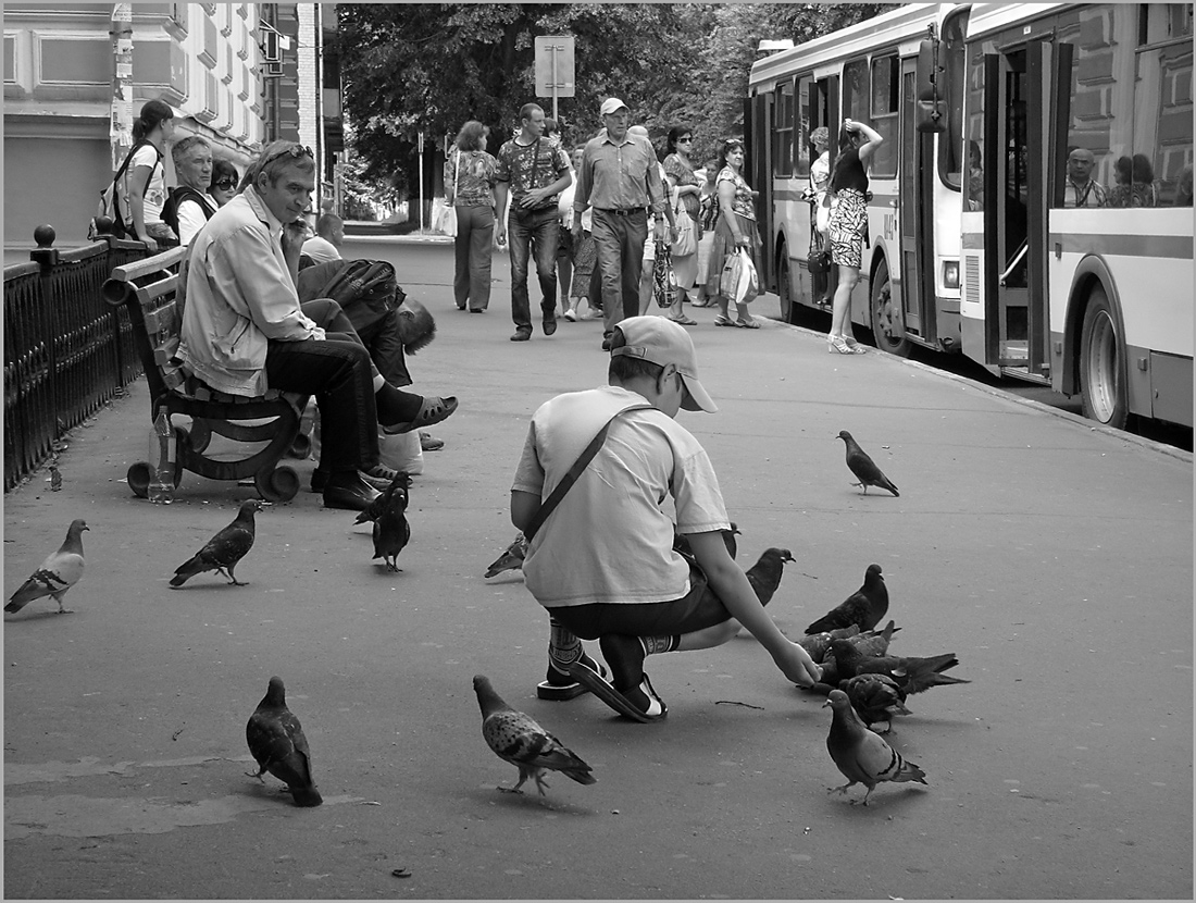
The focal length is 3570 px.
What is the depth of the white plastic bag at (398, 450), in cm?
1935.9
